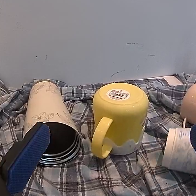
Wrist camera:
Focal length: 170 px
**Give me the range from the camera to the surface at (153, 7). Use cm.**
39.9

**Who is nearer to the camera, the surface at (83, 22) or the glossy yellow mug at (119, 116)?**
glossy yellow mug at (119, 116)

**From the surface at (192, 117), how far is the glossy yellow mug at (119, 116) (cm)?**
15.6

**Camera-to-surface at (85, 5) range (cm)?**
36.0

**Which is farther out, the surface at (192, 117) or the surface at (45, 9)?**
surface at (45, 9)

